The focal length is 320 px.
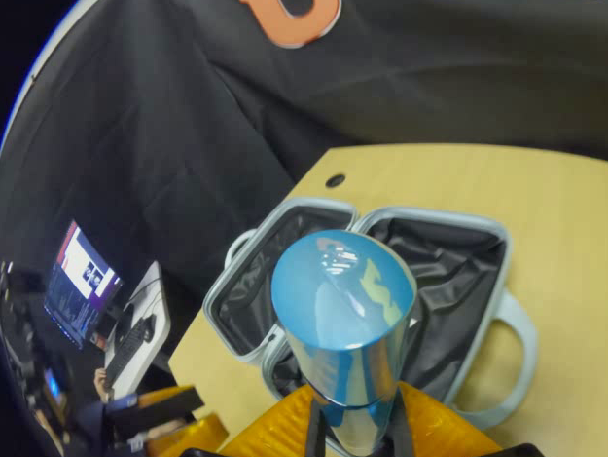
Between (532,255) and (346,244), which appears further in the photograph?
(532,255)

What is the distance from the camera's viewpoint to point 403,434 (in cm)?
8.0

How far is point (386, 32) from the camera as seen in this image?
1.567ft

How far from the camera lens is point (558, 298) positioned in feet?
0.831

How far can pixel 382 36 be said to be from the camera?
49.0 cm

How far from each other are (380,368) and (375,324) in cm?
1.8

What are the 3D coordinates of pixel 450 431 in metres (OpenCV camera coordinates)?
(0.047, 0.079, 0.075)

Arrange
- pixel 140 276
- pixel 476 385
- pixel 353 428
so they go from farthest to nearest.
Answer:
pixel 140 276 > pixel 476 385 > pixel 353 428

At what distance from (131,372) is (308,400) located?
76.0cm

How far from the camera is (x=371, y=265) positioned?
0.221ft

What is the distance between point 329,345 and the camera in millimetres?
59

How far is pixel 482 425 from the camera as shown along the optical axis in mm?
215

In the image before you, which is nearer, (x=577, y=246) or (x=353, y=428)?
(x=353, y=428)

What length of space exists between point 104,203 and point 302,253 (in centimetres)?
108.8

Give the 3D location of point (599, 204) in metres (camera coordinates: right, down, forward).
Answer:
(0.417, -0.053, 0.289)

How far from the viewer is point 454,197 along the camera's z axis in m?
0.468

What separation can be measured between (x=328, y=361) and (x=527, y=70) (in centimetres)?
57.9

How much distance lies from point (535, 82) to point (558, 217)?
0.281 m

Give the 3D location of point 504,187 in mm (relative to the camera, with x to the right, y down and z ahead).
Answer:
(317, -82, 417)

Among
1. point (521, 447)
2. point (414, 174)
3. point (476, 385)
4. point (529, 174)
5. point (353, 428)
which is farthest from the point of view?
point (414, 174)

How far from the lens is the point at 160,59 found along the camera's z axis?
0.565m

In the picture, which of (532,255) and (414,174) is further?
(414,174)

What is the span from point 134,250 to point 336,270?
1.192m
